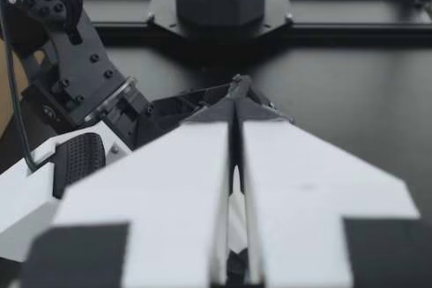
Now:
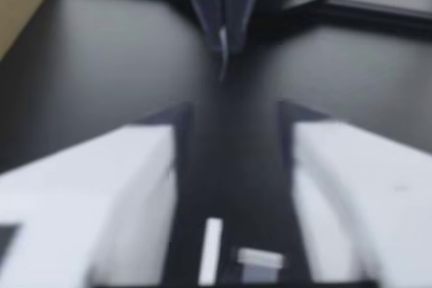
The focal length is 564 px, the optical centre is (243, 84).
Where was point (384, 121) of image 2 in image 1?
[357, 120]
